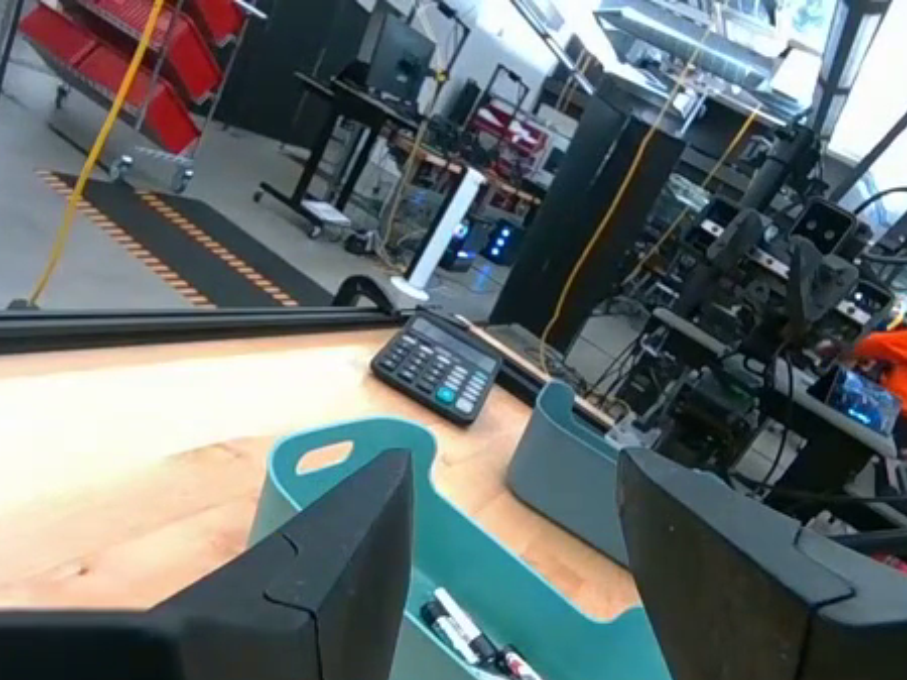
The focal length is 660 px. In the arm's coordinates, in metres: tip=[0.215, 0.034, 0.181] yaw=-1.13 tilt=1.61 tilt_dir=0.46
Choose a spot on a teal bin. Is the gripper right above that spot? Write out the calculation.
Teal bin: pixel (597, 658)
Where the gripper would land: below the image
Gap right in the image ≈ 0.156 m
Gap up in the image ≈ 0.191 m
Image right, in the arm's axes = (cos(yaw), sin(yaw)) = (cos(-1.13), sin(-1.13)) = (0.427, -0.904)
Image up, in the arm's axes = (-sin(yaw), cos(yaw)) = (0.904, 0.427)
Move = gap right × image right + gap up × image up = 0.156 × (0.427, -0.904) + 0.191 × (0.904, 0.427) = (0.239, -0.059) m
Target = tip + move = (0.215, 0.034) + (0.239, -0.059) = (0.454, -0.025) m
Distance to move = √(0.239² + (-0.059)²) = 0.246 m
Lined up (within 0.02 m)? 0.246 ≥ 0.02, so no
